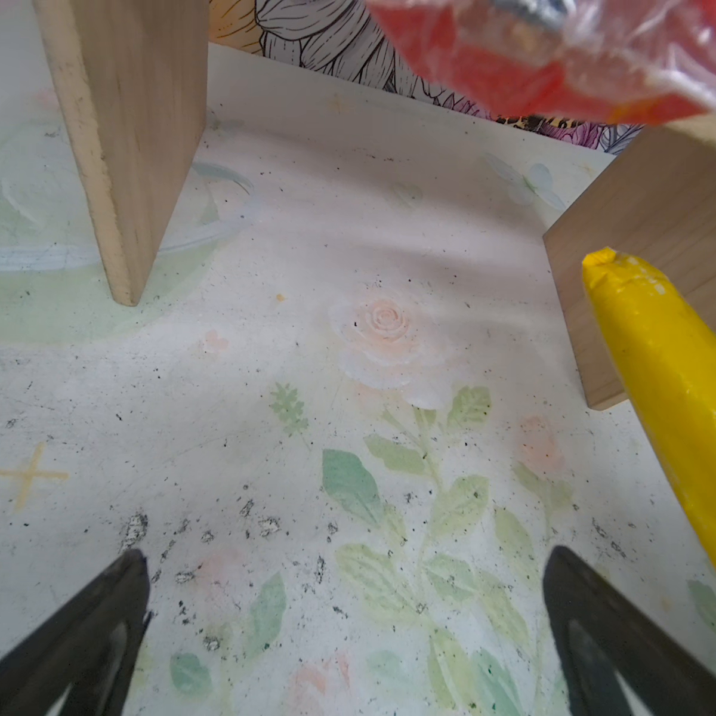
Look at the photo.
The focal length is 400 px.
1. Forward gap along the gripper's pointing direction between gripper tips and the red-ended spaghetti pack?
2.4 centimeters.
2. Lateral offset, tool tip to the red-ended spaghetti pack?
Right by 4.7 centimeters.
3. Would the jaws have to travel up or down in the wrist-cam image to be aimed directly at the red-ended spaghetti pack?
Up.
